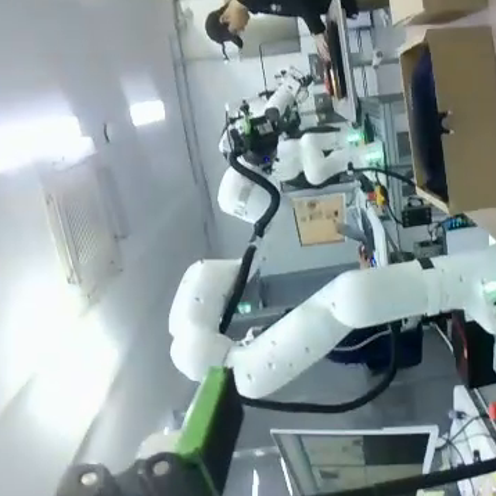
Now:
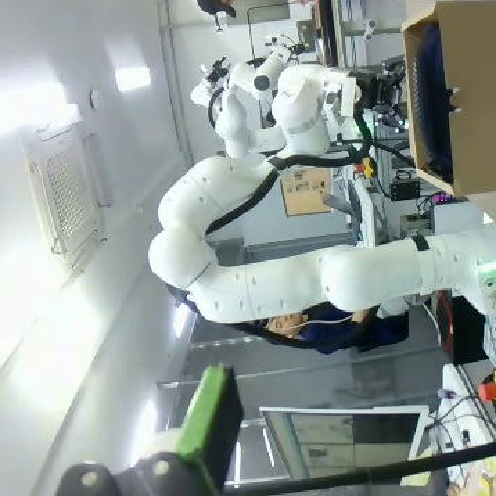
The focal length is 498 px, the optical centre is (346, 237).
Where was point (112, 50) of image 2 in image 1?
[127, 86]
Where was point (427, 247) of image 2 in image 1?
[431, 266]
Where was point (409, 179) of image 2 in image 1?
[420, 206]
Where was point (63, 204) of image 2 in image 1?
[79, 235]
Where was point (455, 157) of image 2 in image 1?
[448, 176]
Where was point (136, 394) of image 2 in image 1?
[153, 422]
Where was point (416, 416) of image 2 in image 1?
[426, 436]
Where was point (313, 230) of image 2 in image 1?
[327, 260]
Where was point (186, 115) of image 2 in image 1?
[200, 148]
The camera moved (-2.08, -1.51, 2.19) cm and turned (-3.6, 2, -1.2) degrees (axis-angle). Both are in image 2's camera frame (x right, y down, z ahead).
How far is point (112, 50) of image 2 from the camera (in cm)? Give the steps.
Same point in image 1: (127, 86)
Lens distortion: too large to triangulate
Depth by eye ≈ 353.4 cm
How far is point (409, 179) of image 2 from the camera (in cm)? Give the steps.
Same point in image 1: (420, 206)
Lens distortion: small
With the camera's turn undone = (420, 206) rotated by (3.6, -2, 1.2) degrees = (404, 176)
Parallax in x = 404 − 409 = -5 px, too small to triangulate
Depth by eye ≈ 244.4 cm
